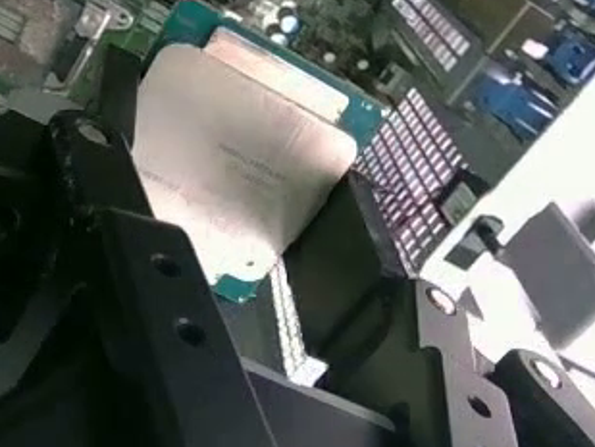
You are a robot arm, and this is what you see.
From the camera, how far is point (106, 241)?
It's about 8cm away.
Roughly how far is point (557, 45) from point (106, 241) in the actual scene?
I get 20cm.
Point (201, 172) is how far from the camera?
Estimated at 14cm.
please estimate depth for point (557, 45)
It's roughly 25cm from the lens.
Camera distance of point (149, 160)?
Roughly 14cm.
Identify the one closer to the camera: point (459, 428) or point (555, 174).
That would be point (459, 428).
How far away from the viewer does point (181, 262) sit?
Point (181, 262) sits about 9cm away.
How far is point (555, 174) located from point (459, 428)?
I'd say 15cm.
